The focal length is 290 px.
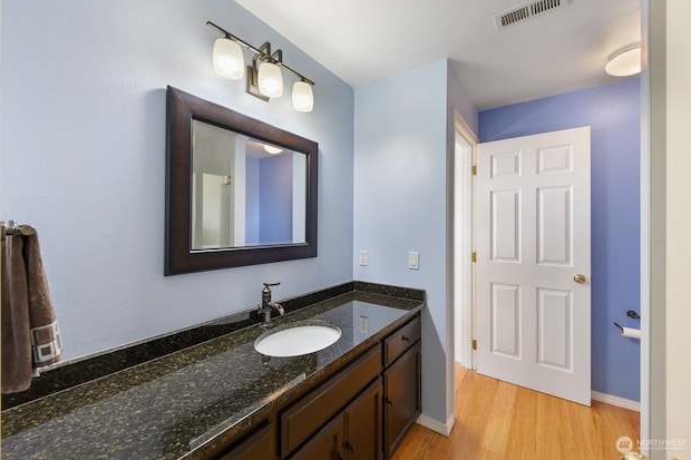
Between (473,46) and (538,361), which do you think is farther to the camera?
(538,361)

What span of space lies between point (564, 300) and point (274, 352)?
2.18 meters

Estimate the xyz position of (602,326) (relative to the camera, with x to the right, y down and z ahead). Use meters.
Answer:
(1.94, 0.73, 2.22)

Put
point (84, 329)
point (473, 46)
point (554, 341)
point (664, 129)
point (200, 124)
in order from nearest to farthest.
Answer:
point (664, 129) < point (84, 329) < point (200, 124) < point (473, 46) < point (554, 341)

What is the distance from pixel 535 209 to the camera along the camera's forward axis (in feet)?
7.58

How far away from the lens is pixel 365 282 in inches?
84.9

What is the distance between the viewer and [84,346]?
0.91 m

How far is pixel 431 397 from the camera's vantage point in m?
1.90

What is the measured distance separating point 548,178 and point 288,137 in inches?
79.4

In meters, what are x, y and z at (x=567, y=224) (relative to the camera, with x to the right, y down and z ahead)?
(1.68, -0.04, 2.21)

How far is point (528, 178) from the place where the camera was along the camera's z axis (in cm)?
234

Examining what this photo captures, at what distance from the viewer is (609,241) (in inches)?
86.0

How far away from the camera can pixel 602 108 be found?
221 centimetres

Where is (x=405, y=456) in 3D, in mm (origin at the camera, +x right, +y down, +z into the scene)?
(341, 1302, 1683)

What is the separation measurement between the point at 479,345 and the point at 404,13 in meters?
2.55

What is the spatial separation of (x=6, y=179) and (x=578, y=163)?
301 centimetres

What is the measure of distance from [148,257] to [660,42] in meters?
1.47

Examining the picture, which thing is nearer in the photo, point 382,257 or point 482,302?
point 382,257

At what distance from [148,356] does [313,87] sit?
1667 mm

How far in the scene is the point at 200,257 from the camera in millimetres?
1212

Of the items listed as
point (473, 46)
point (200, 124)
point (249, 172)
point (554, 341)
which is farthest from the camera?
point (554, 341)

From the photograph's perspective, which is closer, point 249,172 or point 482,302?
point 249,172

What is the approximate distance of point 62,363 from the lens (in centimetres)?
86
